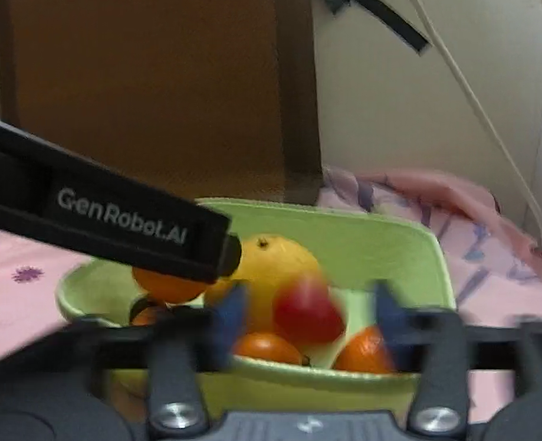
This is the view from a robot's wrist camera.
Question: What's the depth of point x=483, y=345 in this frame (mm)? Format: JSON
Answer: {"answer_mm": 84}

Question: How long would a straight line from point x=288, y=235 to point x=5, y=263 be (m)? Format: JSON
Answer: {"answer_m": 0.225}

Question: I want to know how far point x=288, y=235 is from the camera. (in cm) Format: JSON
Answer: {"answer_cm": 30.6}

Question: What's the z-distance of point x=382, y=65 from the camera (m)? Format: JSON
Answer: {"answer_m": 0.425}

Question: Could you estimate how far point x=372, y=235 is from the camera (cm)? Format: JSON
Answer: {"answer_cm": 29.1}

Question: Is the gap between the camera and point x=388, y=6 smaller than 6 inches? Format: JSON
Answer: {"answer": false}

